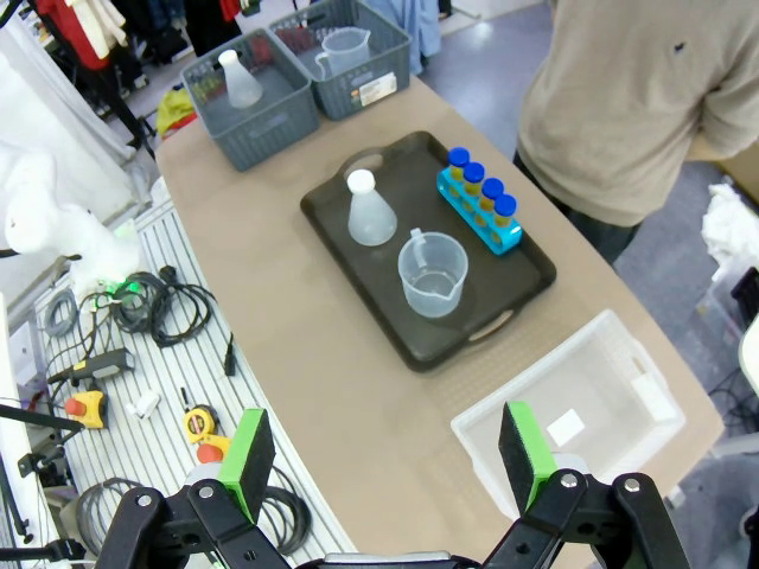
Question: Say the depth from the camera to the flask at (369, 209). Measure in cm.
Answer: 65.6 centimetres

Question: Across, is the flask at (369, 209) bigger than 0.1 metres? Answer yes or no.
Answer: no

